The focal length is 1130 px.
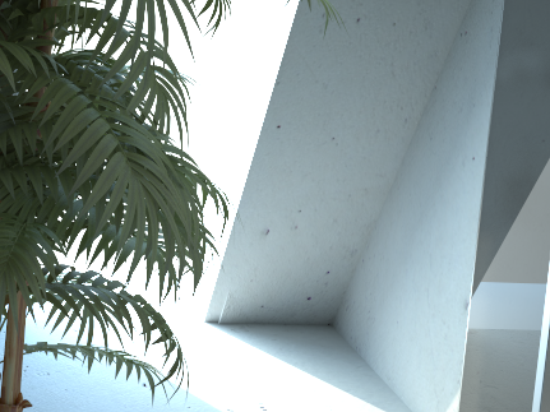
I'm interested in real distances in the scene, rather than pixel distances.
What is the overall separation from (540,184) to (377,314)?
1057 mm

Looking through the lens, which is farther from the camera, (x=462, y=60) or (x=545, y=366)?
(x=462, y=60)

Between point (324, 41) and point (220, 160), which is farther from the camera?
point (220, 160)

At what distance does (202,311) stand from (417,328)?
35.5 inches

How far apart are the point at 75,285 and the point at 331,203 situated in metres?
1.82

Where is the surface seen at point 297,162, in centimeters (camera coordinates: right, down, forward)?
(6, -12, 325)

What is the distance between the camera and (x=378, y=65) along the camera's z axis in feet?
9.86

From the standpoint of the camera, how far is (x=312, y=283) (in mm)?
3699

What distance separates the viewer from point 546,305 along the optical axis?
2.22 m

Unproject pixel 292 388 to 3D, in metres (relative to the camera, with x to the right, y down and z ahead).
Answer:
(0.05, 0.51, 3.26)

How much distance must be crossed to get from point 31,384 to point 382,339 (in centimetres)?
104

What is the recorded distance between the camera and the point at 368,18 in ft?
9.43

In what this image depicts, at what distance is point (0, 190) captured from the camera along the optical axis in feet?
4.88

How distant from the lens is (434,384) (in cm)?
305

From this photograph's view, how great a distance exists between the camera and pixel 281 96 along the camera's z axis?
9.97 ft

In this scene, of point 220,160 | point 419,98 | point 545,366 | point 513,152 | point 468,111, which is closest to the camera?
point 545,366

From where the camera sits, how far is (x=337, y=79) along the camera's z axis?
9.92ft

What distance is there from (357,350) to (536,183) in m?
1.24

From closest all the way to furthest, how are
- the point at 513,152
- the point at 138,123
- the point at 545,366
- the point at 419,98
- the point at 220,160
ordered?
the point at 138,123 < the point at 545,366 < the point at 513,152 < the point at 419,98 < the point at 220,160

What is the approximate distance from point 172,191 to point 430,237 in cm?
188

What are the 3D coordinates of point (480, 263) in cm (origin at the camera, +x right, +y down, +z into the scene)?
(49, 13, 280)

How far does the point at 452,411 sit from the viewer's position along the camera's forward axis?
2.94 metres

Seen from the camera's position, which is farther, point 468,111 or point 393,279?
point 393,279
